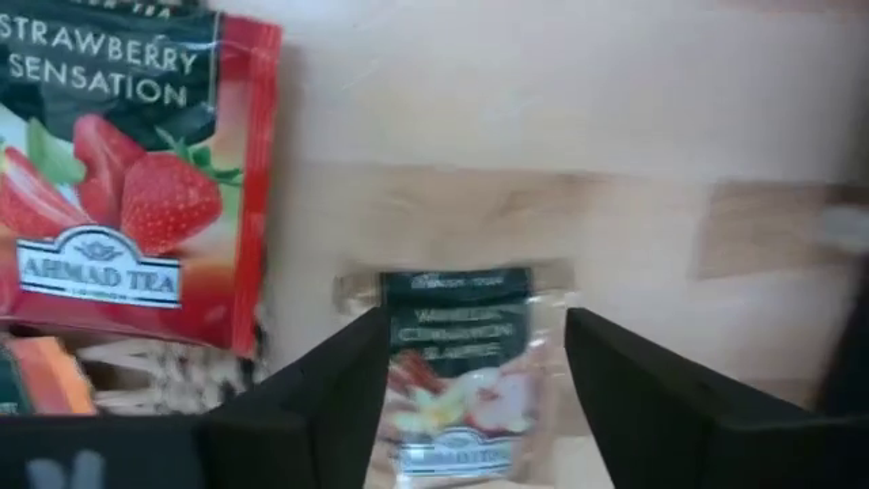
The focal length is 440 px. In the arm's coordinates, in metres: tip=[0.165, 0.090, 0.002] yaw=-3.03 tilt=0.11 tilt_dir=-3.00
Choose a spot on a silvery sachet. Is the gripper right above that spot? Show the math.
Silvery sachet: pixel (462, 367)
Where the gripper would land: (472, 304)
Offset right in the picture ~ -0.003 m
Offset up in the picture ~ -0.018 m
Picture right, in the arm's axes = (cos(yaw), sin(yaw)) = (cos(-3.03), sin(-3.03)) = (-0.994, -0.111)
Picture up, in the arm's axes = (-sin(yaw), cos(yaw)) = (0.111, -0.994)
Move = offset right * picture right + offset up * picture up = -0.003 * (-0.994, -0.111) + (-0.018) * (0.111, -0.994) = (0.001, 0.018) m
Goal = tip + move = (0.165, 0.090) + (0.001, 0.018) = (0.166, 0.108) m
Length of the move = sqrt(0.001**2 + 0.018**2) = 0.018 m
Lined up (within 0.02 m)? 0.018 < 0.02, so yes
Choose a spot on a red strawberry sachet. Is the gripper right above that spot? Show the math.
Red strawberry sachet: pixel (122, 177)
Where the gripper would land: (472, 304)
Offset right in the picture ~ -0.078 m
Offset up in the picture ~ 0.036 m
Picture right, in the arm's axes = (cos(yaw), sin(yaw)) = (cos(-3.03), sin(-3.03)) = (-0.994, -0.111)
Picture up, in the arm's axes = (-sin(yaw), cos(yaw)) = (0.111, -0.994)
Move = offset right * picture right + offset up * picture up = -0.078 * (-0.994, -0.111) + 0.036 * (0.111, -0.994) = (0.082, -0.027) m
Goal = tip + move = (0.165, 0.090) + (0.082, -0.027) = (0.247, 0.063) m
Length of the move = sqrt(0.082**2 + (-0.027)**2) = 0.086 m
Lined up (within 0.02 m)? 0.086 >= 0.02, so no
